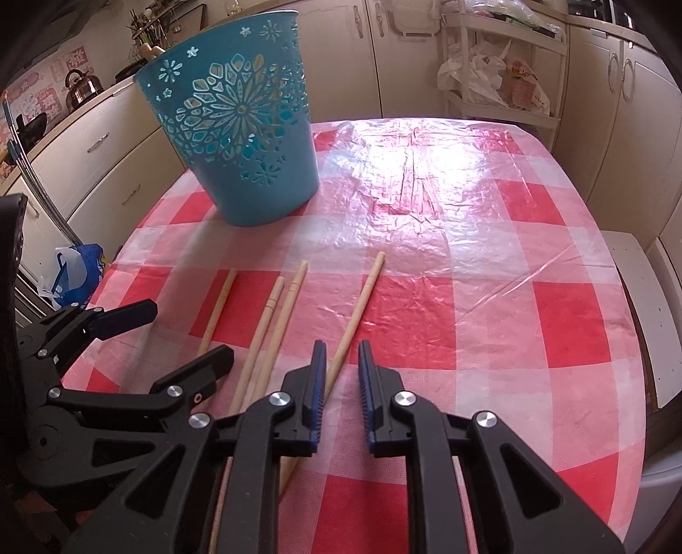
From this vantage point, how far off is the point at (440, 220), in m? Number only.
0.175
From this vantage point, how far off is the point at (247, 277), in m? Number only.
0.176
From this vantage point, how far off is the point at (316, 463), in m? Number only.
0.101
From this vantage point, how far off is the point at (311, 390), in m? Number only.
0.086
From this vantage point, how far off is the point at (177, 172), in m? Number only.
1.180
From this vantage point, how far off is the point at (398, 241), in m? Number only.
0.170
